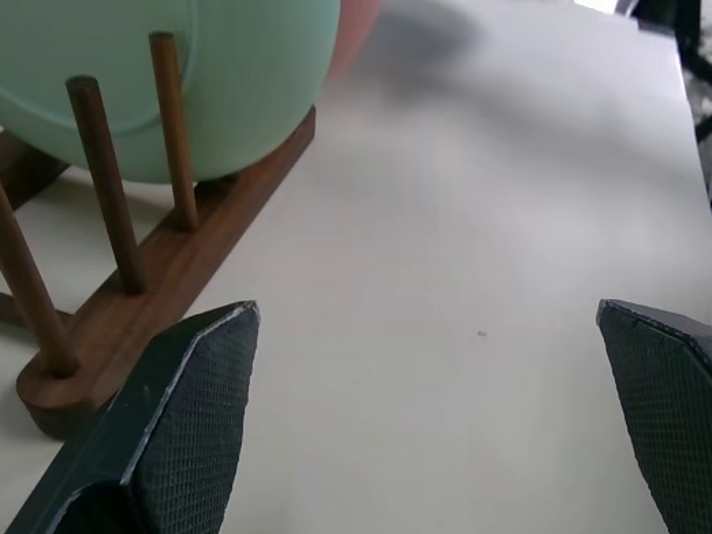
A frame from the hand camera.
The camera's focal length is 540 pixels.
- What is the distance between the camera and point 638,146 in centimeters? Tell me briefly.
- 36.3 centimetres.
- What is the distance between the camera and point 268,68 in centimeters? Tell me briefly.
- 18.4 centimetres.
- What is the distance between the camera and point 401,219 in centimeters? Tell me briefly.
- 27.0 centimetres.
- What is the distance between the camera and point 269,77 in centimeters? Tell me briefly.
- 18.7 centimetres.
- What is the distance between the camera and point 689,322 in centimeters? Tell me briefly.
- 8.1 centimetres.
